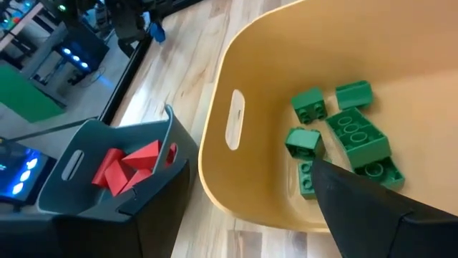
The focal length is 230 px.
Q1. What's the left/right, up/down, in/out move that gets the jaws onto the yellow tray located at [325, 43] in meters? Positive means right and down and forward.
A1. 0.082, -0.059, 0.148

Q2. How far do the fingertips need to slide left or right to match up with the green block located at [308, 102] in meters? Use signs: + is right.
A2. 0.072

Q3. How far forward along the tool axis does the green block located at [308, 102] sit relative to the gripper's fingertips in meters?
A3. 0.149

